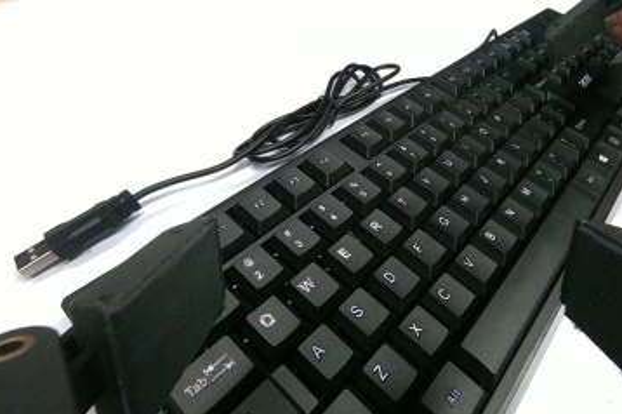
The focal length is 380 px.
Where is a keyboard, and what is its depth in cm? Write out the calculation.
Position in the image: (393, 240)
Endpoints: (276, 169), (553, 312)
Apparent size = √((553 − 276)² + (312 − 169)²) = 312 px
True size ≈ 12.9 cm
Distance = focal length × true size / apparent size = 380 × 12.9 / 312 = 15.7 cm
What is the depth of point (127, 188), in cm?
17.8
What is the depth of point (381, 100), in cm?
25.5
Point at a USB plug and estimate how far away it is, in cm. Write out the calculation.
Position in the image: (77, 233)
Endpoints: (69, 222), (85, 247)
Apparent size = √((85 − 69)² + (247 − 222)²) = 30 px
True size ≈ 1.2 cm
Distance = focal length × true size / apparent size = 380 × 1.2 / 30 = 15.2 cm
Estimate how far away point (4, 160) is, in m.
0.179
